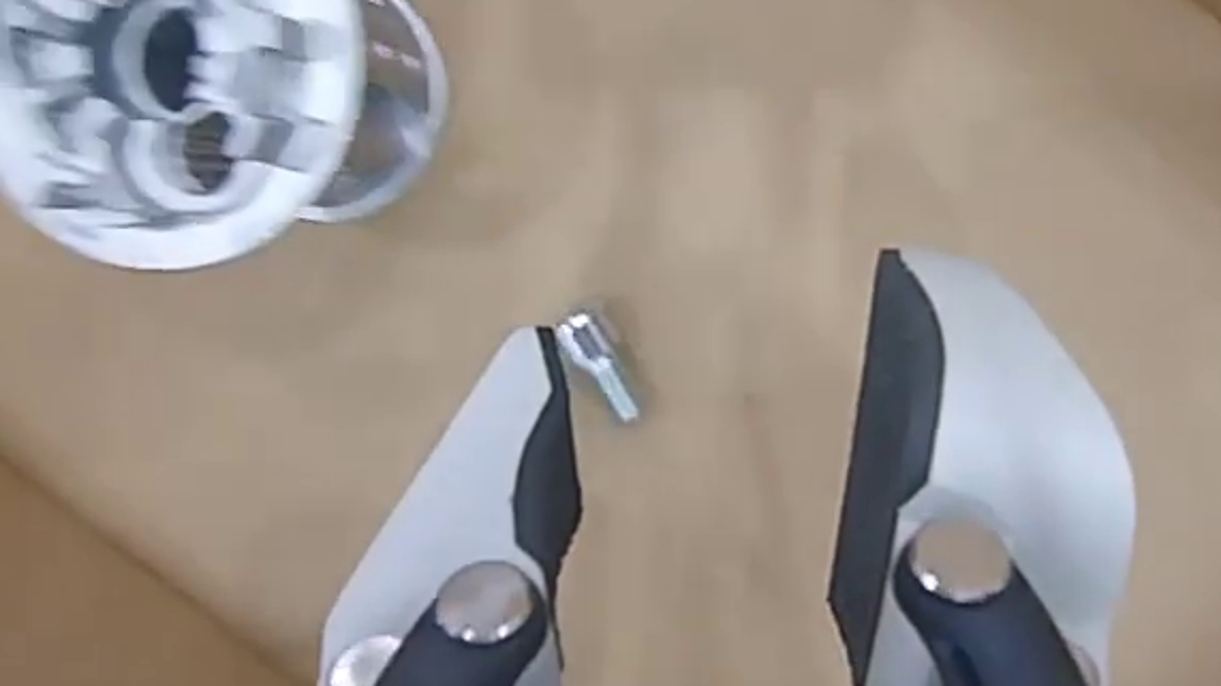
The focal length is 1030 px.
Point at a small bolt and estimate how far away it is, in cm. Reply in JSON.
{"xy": [599, 375], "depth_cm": 18.9}
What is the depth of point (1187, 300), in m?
0.185
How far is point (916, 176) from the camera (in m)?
0.185
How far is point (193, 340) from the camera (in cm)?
19.9
